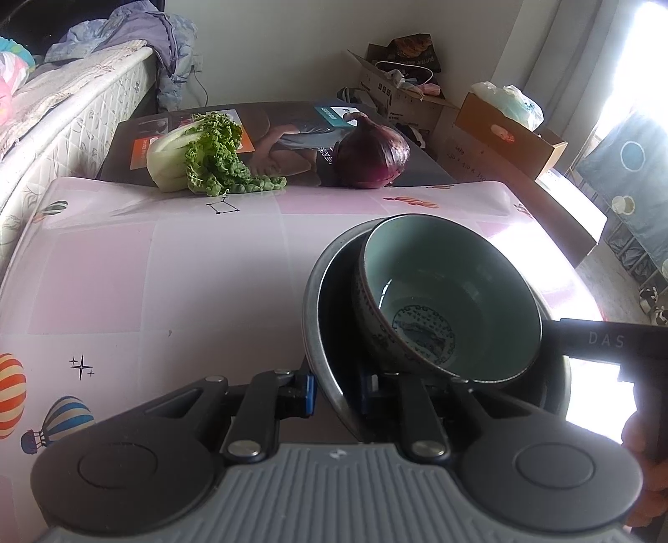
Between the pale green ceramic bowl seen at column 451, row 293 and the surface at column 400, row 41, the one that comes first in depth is the pale green ceramic bowl seen at column 451, row 293.
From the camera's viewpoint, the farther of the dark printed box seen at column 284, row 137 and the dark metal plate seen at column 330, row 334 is the dark printed box.
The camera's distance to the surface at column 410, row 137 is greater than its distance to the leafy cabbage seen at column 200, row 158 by 957 mm.
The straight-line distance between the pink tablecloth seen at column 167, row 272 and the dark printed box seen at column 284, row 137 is 346 mm.
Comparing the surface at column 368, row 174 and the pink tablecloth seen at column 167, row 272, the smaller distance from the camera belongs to the pink tablecloth seen at column 167, row 272.
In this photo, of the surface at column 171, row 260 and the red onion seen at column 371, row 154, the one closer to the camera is the surface at column 171, row 260.
